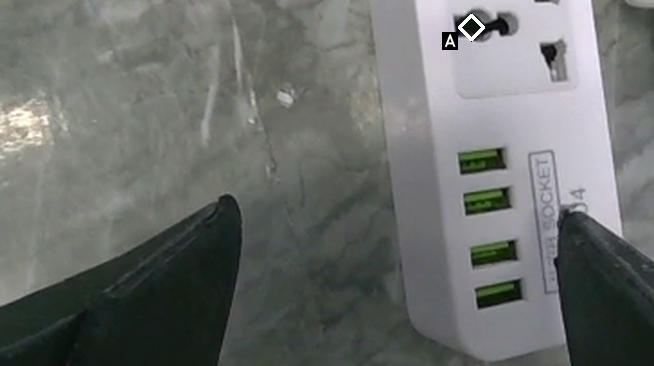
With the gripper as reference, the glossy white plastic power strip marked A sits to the right.
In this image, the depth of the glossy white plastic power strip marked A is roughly 6.6 inches.
